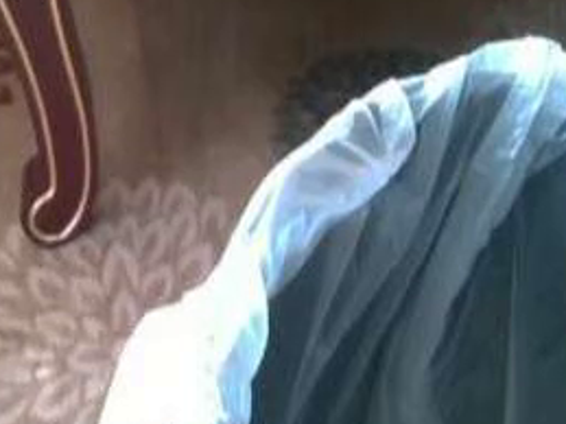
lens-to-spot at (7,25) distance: 69 cm
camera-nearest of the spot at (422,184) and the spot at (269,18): the spot at (422,184)
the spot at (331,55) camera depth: 114 cm
